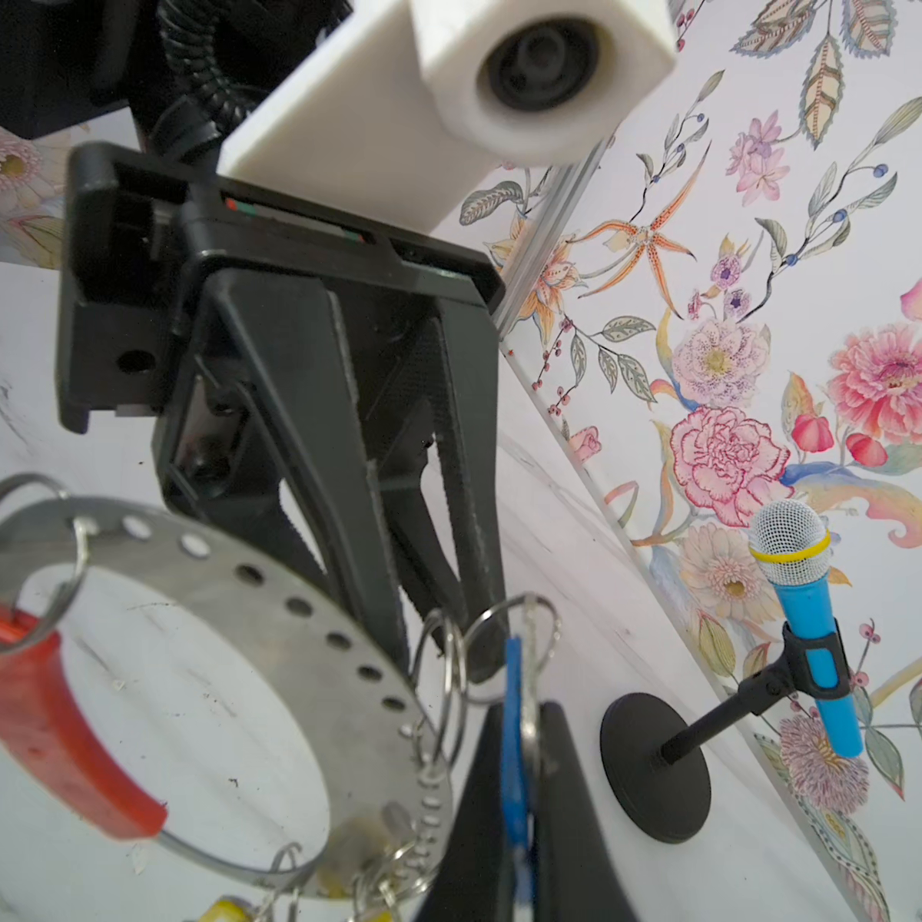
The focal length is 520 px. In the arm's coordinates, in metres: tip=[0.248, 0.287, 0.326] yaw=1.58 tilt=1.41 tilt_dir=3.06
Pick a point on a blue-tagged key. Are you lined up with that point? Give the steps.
Blue-tagged key: at (512, 718)
Spot straight below the gripper: below the picture
Error right in the picture ~ -0.009 m
Error up in the picture ~ -0.007 m (as if seen from straight overhead; perspective puts the point's pixel above the landing spot)
Picture right, in the arm's axes = (cos(yaw), sin(yaw)) = (cos(1.58), sin(1.58)) = (-0.009, 1.000)
Picture up, in the arm's axes = (-sin(yaw), cos(yaw)) = (-1.000, -0.009)
Move = error right * picture right + error up * picture up = -0.009 * (-0.009, 1.000) + (-0.007) * (-1.000, -0.009) = (0.007, -0.009) m
Goal = tip + move = (0.248, 0.287) + (0.007, -0.009) = (0.255, 0.278) m
Distance to move = sqrt(0.007**2 + (-0.009)**2) = 0.011 m
Lined up (within 0.02 m)? 0.011 < 0.02, so yes
